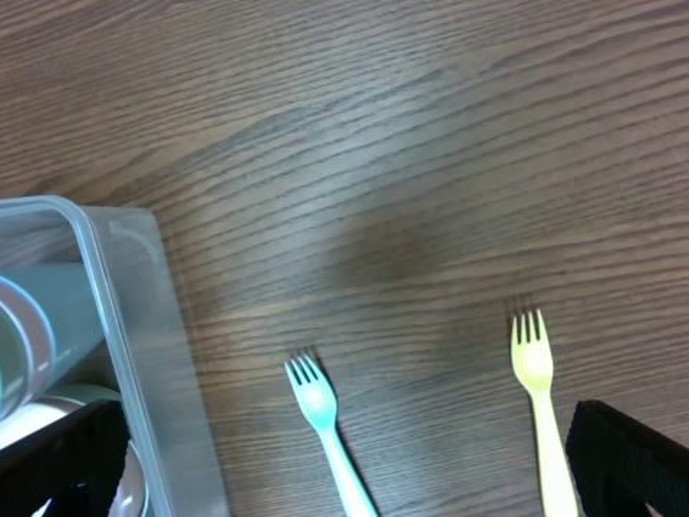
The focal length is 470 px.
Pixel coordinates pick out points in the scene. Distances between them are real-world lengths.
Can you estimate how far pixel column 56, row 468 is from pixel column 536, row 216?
28 cm

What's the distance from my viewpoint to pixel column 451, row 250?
30 cm

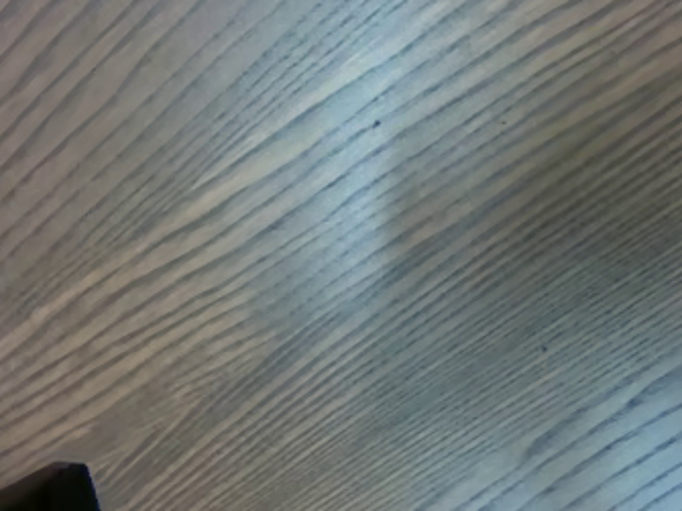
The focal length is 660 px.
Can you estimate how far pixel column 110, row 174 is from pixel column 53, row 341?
8 cm

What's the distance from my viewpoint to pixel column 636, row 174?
23 cm

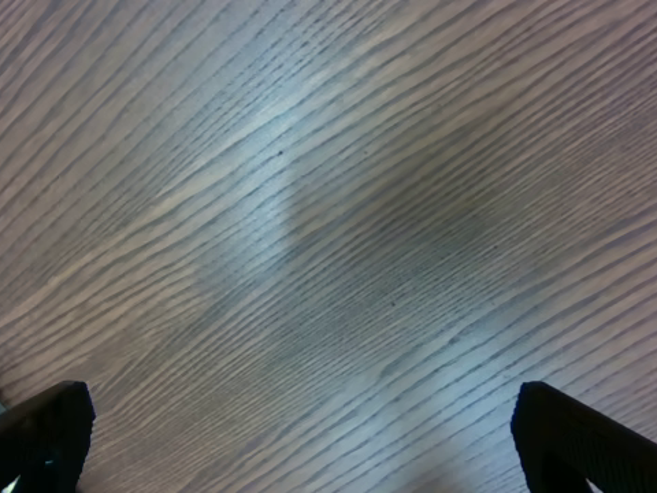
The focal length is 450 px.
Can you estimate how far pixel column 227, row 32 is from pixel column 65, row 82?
10 cm

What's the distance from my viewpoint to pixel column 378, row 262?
26 cm

